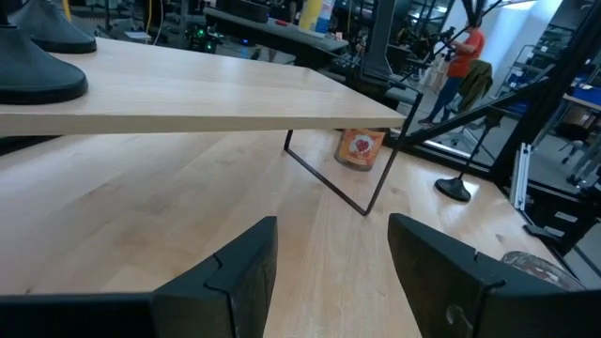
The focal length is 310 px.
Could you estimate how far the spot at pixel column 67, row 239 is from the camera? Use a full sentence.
The spot at pixel column 67, row 239 appears at a camera distance of 26.0 cm.

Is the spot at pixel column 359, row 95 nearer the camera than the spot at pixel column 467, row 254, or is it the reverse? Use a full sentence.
Weighing the spot at pixel column 359, row 95 against the spot at pixel column 467, row 254 for camera distance, the nearer is the spot at pixel column 467, row 254.

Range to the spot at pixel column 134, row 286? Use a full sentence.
Seen from the camera, the spot at pixel column 134, row 286 lies at a depth of 23.9 cm.

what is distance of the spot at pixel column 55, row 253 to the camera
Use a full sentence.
Along the camera's viewing axis, the spot at pixel column 55, row 253 is 24.5 cm out.

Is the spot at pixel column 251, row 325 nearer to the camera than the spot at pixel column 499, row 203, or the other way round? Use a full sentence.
When the spot at pixel column 499, row 203 and the spot at pixel column 251, row 325 are compared by distance to the camera, the closer is the spot at pixel column 251, row 325.

